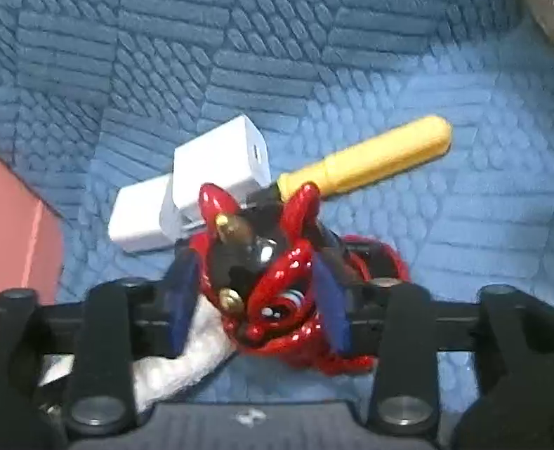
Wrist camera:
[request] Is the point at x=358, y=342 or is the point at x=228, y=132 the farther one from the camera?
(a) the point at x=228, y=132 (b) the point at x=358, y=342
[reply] a
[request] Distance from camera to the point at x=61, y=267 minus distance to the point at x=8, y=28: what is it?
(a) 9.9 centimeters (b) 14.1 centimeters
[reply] a
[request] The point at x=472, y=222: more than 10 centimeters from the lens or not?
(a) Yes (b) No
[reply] a
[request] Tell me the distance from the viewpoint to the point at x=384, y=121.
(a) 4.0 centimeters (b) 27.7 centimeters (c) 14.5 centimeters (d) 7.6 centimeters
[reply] b
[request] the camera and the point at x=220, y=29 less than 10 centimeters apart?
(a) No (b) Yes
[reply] a
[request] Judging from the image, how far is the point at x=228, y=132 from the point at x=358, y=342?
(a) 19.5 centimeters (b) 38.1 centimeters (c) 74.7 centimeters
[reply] a
